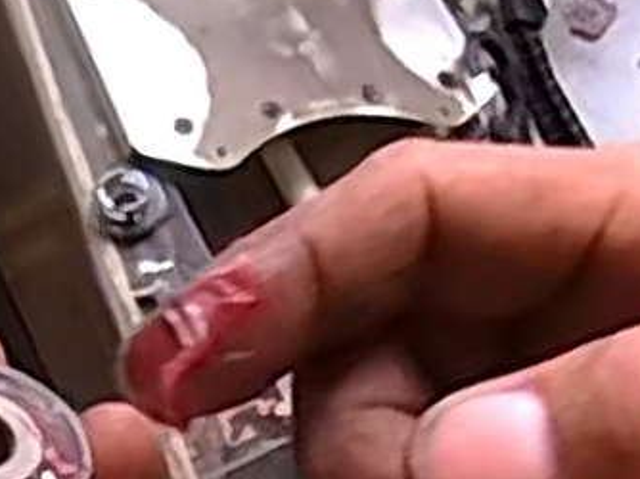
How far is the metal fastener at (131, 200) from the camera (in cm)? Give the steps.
Endpoints: (92, 205), (171, 205)
Physical size ≈ 4.1 cm
Size in the image = 171 − 92 = 79 px
Focal length ≈ 1520 px
Depth = focal length × physical size ÷ size in the image = 1520 × 4.1 ÷ 79 = 78.9 cm
